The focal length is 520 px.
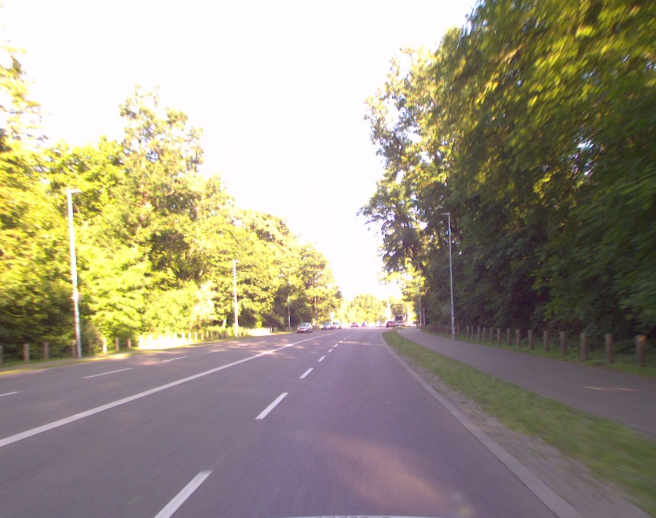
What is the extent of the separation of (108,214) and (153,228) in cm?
827

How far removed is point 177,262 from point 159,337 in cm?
1914

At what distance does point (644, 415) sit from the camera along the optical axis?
7400 millimetres

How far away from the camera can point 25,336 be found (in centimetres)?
2479

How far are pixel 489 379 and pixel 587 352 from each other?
5217 mm

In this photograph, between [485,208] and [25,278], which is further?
[485,208]

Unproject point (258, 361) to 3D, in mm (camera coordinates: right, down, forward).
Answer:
(-2808, 4155, 21039)

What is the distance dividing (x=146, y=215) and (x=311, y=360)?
27209 millimetres

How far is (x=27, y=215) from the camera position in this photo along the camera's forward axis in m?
27.7

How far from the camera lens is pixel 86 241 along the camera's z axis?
40367 mm

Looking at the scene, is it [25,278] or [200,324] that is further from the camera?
[200,324]

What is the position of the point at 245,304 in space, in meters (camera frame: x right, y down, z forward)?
(-9.62, 5.54, 61.63)

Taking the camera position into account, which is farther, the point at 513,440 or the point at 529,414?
the point at 529,414

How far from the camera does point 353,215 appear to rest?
70.1 metres

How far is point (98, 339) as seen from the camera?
105ft

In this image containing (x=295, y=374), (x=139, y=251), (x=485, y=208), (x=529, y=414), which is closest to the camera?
(x=529, y=414)

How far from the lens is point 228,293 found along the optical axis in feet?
203

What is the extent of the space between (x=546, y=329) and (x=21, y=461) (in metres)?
20.9

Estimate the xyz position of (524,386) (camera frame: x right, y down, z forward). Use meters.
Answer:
(4.36, 2.80, 11.25)

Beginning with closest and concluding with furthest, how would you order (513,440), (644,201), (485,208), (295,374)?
1. (513,440)
2. (644,201)
3. (295,374)
4. (485,208)

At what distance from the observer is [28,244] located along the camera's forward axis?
27.7 m

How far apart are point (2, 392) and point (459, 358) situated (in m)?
14.8

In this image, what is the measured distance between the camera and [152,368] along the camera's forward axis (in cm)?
1790
